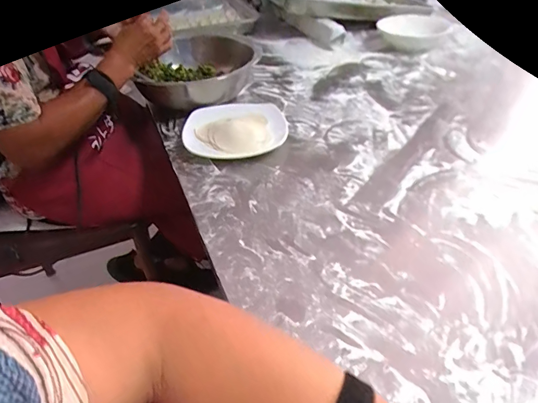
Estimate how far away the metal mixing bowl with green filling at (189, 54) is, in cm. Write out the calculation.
Edge pixels: (132, 79), (259, 59)
Physical span ≈ 24.1 cm
Apparent span = √((259 − 132)² + (79 − 59)²) = 129 px
Focal length ≈ 400 px
Distance from the camera = focal length × physical span / apparent span = 400 × 24.1 / 129 = 74.7 cm
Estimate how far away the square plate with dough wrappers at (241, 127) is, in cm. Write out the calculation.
Edge pixels: (182, 132), (288, 130)
Physical span ≈ 17.9 cm
Apparent span = √((288 − 182)² + (132 − 130)²) = 106 px
Distance from the camera = focal length × physical span / apparent span = 400 × 17.9 / 106 = 67.5 cm
